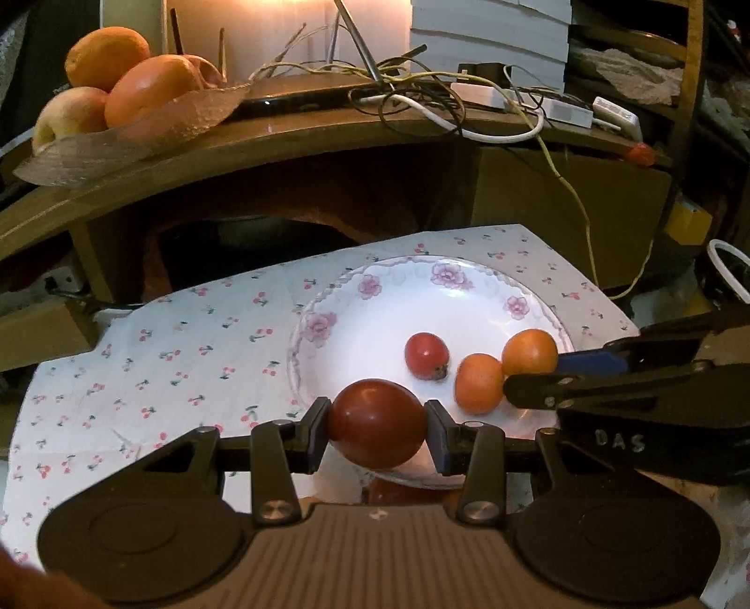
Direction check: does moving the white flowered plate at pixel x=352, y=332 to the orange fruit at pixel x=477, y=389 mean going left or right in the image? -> Right.
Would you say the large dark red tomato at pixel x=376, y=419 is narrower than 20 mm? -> No.
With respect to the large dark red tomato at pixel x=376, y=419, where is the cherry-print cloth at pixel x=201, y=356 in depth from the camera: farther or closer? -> Farther.
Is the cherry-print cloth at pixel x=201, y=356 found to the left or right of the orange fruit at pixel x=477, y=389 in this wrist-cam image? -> Left.
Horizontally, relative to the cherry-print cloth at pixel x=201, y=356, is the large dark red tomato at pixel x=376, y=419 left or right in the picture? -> Right.
